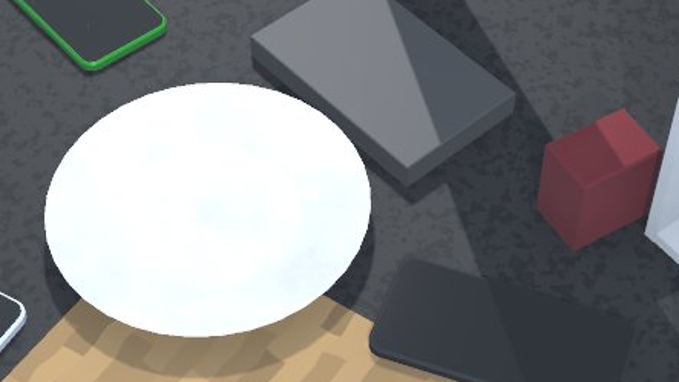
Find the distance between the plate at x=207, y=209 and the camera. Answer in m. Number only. 0.924
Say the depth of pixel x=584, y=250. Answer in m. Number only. 0.905
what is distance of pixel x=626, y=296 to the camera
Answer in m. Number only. 0.883
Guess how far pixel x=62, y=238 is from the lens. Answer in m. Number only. 0.896
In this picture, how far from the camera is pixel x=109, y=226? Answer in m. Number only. 0.914
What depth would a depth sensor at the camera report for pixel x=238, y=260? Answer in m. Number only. 0.899
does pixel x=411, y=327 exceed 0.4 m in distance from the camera Yes.
